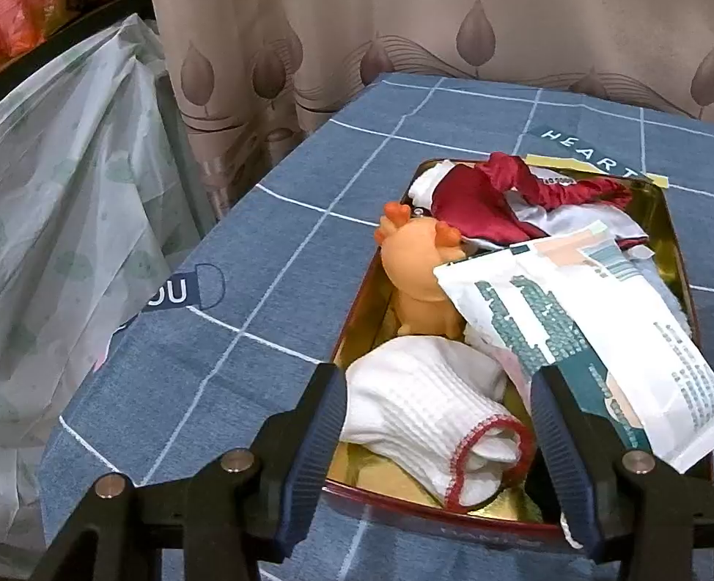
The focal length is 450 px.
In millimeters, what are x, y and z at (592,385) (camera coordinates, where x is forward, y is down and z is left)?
(144, 36, -83)

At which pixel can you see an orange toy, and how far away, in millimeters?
(420, 275), 227 millimeters

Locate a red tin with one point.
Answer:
(446, 517)

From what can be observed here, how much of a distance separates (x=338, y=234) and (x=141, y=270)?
0.454 m

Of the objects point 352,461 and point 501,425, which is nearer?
point 501,425

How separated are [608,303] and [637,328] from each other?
0.055 feet

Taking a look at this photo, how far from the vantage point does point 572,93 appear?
44.8 cm

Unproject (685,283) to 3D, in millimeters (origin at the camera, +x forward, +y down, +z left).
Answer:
(196, 0, -175)

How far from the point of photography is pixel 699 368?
13.1 centimetres

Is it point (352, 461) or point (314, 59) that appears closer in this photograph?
point (352, 461)

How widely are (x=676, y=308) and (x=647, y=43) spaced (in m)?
0.367

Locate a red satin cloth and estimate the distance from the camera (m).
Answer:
(504, 194), 0.215 m

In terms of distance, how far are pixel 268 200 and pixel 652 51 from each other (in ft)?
1.450

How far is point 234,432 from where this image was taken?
245 mm

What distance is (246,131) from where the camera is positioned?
681mm

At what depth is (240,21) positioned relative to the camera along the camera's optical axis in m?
0.555

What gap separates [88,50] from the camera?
53.5cm

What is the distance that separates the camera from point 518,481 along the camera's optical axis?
189 mm

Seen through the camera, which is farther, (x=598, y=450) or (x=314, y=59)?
(x=314, y=59)

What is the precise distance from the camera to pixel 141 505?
74 millimetres
